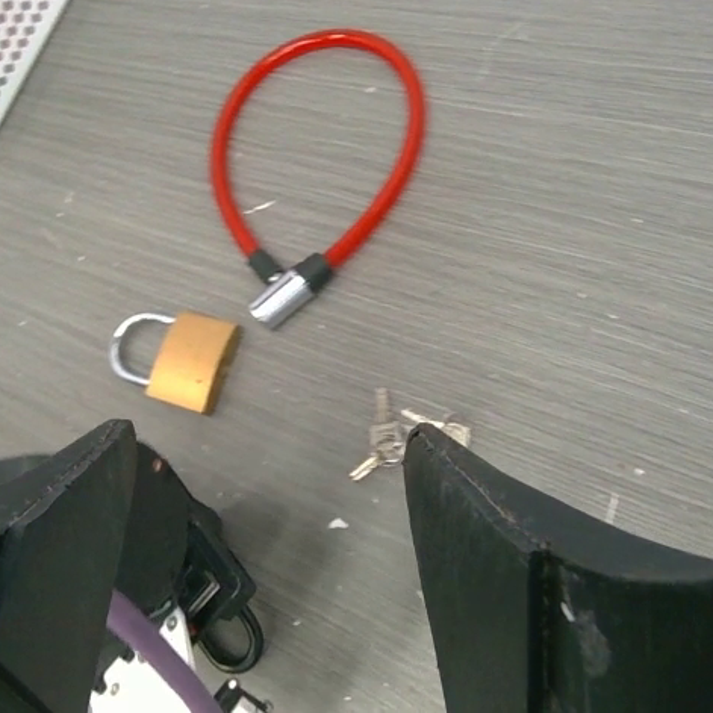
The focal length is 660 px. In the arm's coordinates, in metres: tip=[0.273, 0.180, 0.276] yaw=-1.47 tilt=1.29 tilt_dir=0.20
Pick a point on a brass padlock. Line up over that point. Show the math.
Brass padlock: pixel (199, 345)
Spot straight below the gripper: (429, 552)
Offset right in the image ≈ -0.142 m
Offset up in the image ≈ 0.143 m
Image right, in the arm's axes = (cos(yaw), sin(yaw)) = (cos(-1.47), sin(-1.47)) = (0.101, -0.995)
Image up, in the arm's axes = (-sin(yaw), cos(yaw)) = (0.995, 0.101)
Move = offset right × image right + offset up × image up = -0.142 × (0.101, -0.995) + 0.143 × (0.995, 0.101) = (0.128, 0.156) m
New position = tip + move = (0.273, 0.180) + (0.128, 0.156) = (0.401, 0.336) m
Distance to move = √(0.128² + 0.156²) = 0.202 m
Lined up before the move (within 0.02 m)? 0.202 ≥ 0.02, so no
